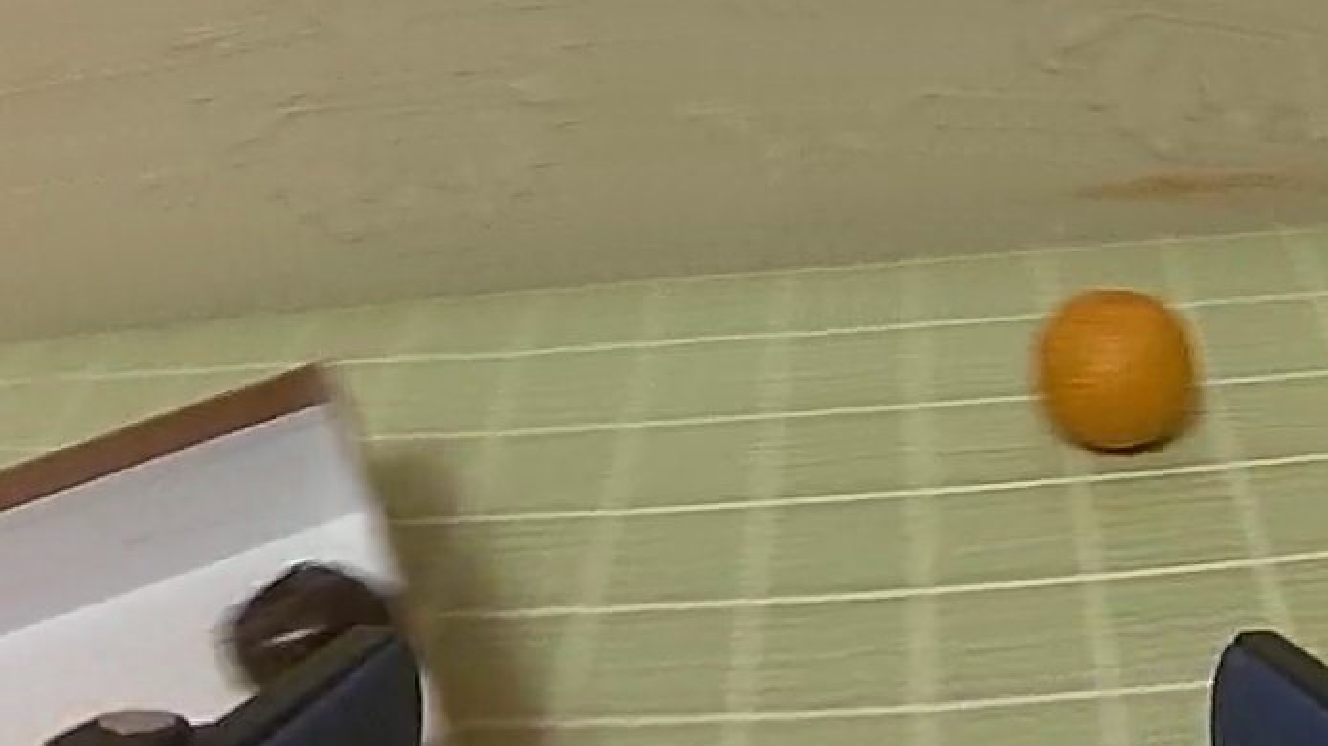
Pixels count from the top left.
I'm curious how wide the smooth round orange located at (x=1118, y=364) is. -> approximately 3.8 centimetres
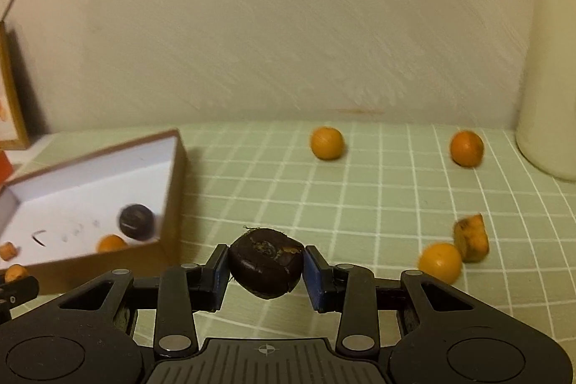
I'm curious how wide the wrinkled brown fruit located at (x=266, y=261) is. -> approximately 3.4 centimetres
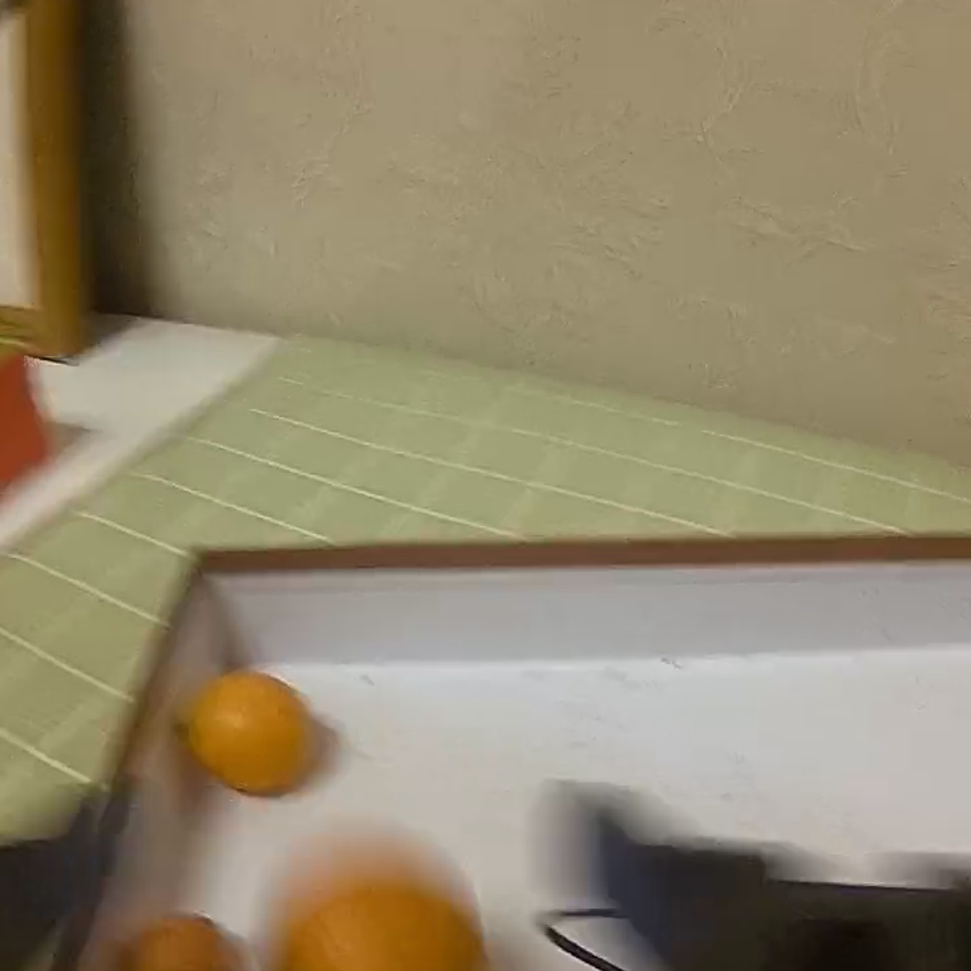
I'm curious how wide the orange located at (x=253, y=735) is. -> approximately 3.6 centimetres
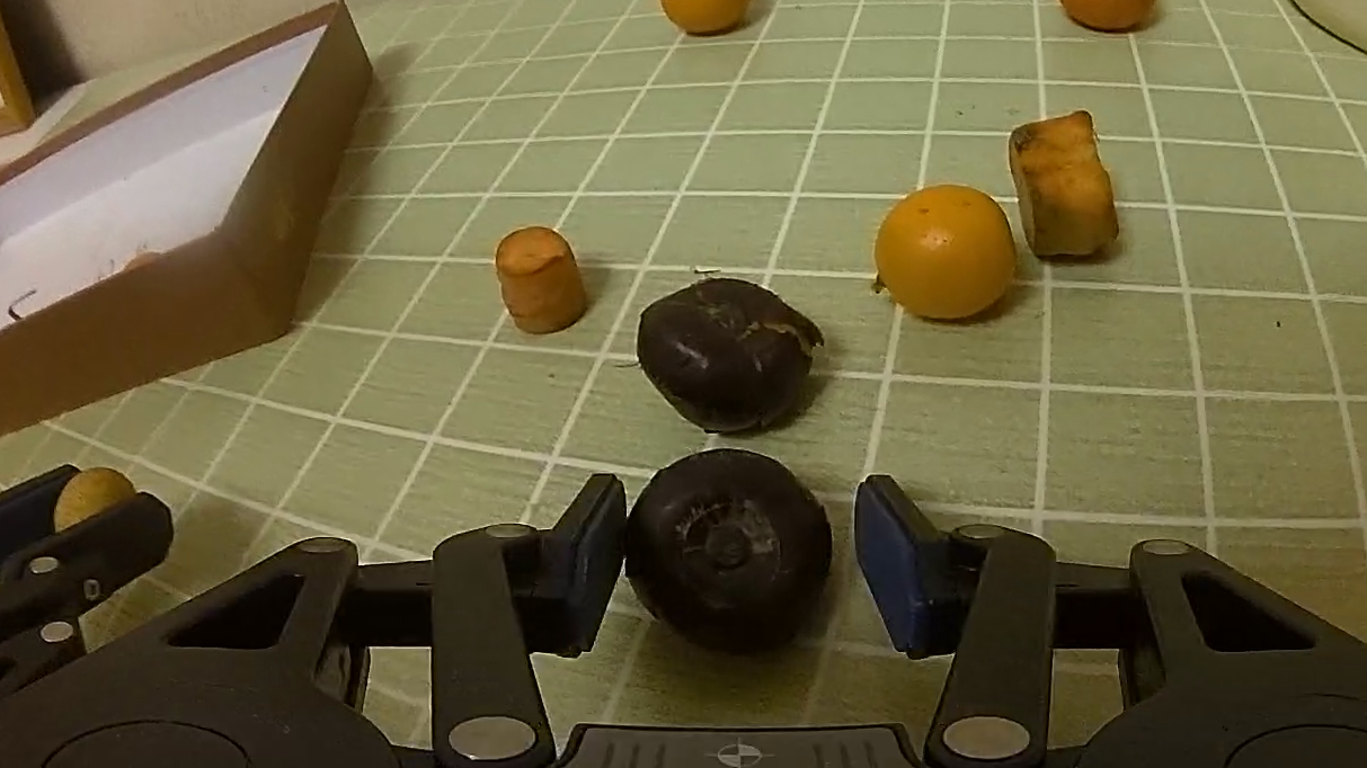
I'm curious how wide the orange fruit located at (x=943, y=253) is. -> approximately 3.4 centimetres
